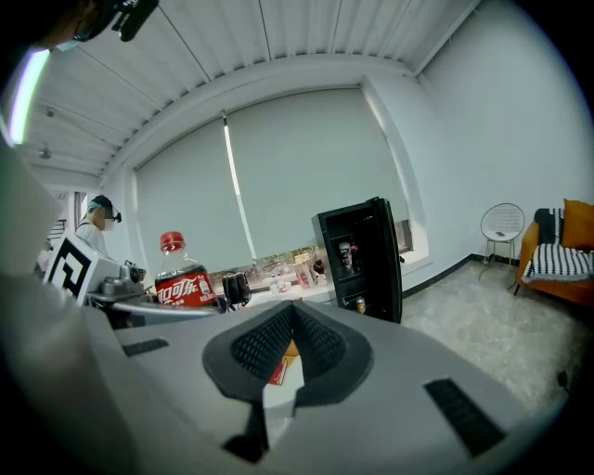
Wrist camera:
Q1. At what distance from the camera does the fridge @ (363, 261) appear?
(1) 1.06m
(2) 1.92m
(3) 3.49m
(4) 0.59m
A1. (1)

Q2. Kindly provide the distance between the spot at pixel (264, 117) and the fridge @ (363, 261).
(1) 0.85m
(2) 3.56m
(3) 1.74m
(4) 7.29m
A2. (3)

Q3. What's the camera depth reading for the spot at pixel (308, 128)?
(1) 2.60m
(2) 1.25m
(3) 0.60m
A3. (2)

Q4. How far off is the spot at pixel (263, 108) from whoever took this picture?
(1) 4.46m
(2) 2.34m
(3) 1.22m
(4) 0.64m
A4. (3)

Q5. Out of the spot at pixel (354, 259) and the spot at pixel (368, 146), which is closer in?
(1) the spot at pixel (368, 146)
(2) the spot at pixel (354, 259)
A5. (2)

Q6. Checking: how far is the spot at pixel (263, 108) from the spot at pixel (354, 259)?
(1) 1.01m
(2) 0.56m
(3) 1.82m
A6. (3)

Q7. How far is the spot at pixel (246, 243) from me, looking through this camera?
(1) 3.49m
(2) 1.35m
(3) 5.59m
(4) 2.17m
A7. (2)

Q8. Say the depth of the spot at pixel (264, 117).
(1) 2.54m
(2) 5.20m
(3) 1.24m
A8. (3)

